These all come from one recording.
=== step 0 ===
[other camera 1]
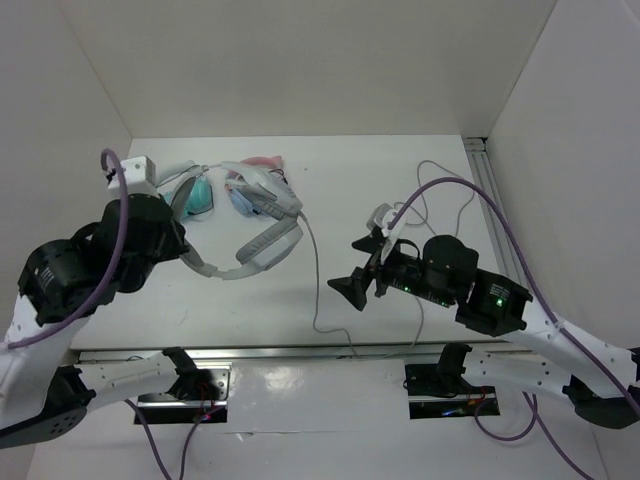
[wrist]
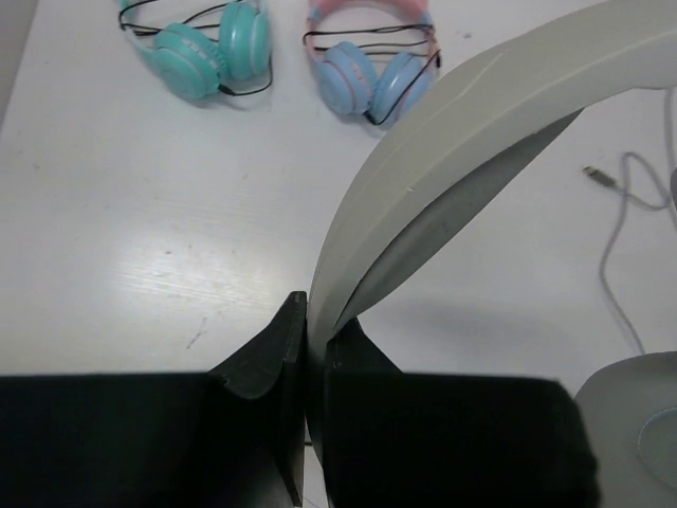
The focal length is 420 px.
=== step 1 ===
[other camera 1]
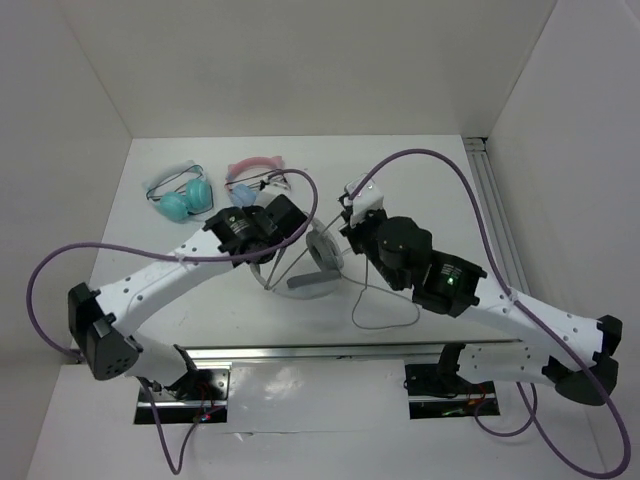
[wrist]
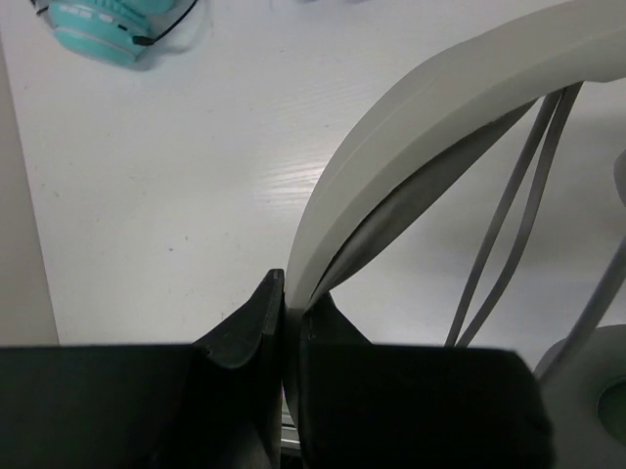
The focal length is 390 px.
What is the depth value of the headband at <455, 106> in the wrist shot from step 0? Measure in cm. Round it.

8 cm

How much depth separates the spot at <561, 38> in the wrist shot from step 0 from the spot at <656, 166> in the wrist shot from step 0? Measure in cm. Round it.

56 cm

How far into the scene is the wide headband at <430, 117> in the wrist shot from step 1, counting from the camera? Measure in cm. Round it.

8 cm

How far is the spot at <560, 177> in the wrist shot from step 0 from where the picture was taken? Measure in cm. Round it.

60 cm

